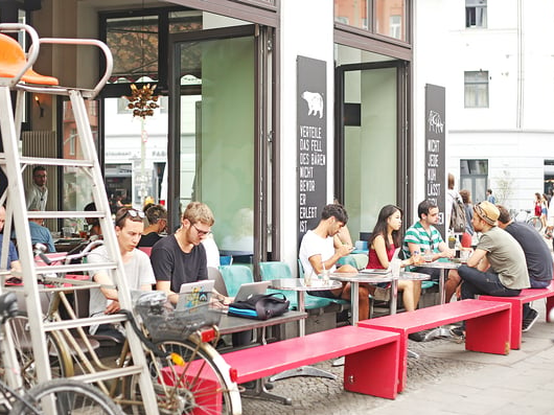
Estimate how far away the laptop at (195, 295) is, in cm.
561.7
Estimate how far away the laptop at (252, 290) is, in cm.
634.0
